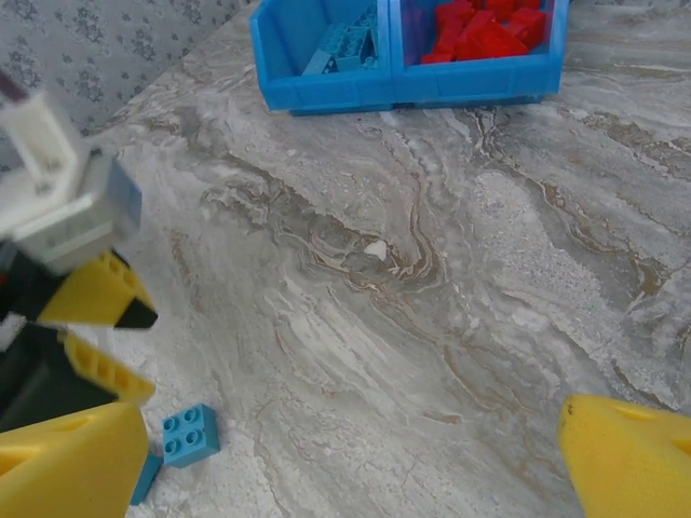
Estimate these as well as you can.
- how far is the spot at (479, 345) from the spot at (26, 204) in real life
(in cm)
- distance from the spot at (26, 204) to the spot at (479, 345) is roughly 26.6 cm
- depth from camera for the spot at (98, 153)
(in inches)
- Measured from the camera, the spot at (98, 153) is 7.1 in away.
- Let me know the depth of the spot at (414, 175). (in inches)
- In camera coordinates, the spot at (414, 175) has a depth of 15.9 in.
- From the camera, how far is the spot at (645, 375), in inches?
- The estimated depth of the spot at (645, 375) from the camera is 10.1 in.
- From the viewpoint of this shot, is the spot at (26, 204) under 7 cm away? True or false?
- False
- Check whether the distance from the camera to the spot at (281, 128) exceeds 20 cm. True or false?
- True
